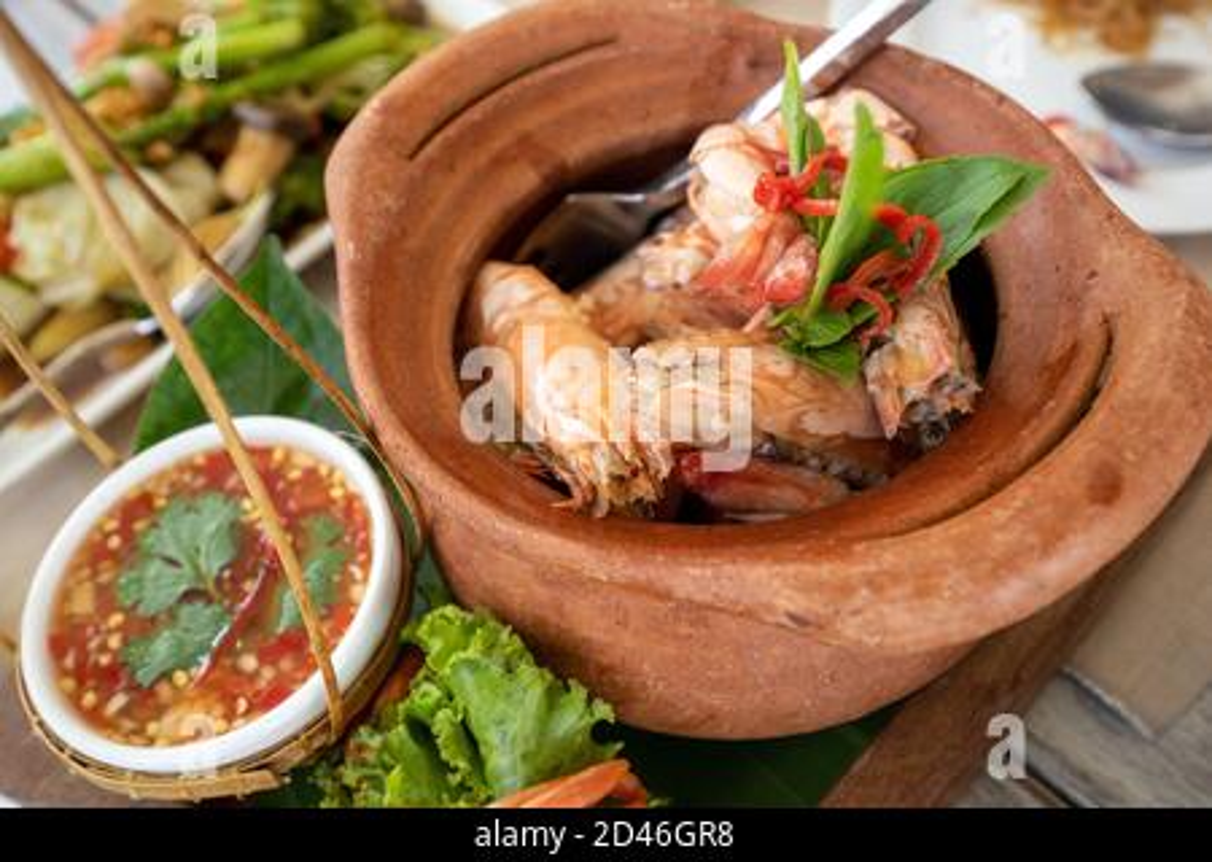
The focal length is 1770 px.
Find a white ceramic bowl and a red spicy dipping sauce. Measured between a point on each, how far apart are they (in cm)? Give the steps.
White ceramic bowl: at (289, 707), depth ≈ 42.2 cm
Red spicy dipping sauce: at (206, 599), depth ≈ 45.4 cm
Offset across the image ≈ 3.5 cm
Depth offset = 45.4 - 42.2 = 3.2 cm
Distance = √(offset across the image² + depth offset²) = √(3.5² + 3.2²) = 4.7 cm
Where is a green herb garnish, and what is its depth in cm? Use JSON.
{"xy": [841, 259], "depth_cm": 39.4}
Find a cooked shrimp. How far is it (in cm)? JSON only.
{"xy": [566, 391], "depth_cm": 40.5}
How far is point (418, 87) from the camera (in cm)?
44.6
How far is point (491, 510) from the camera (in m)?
0.377
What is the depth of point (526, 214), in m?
0.462
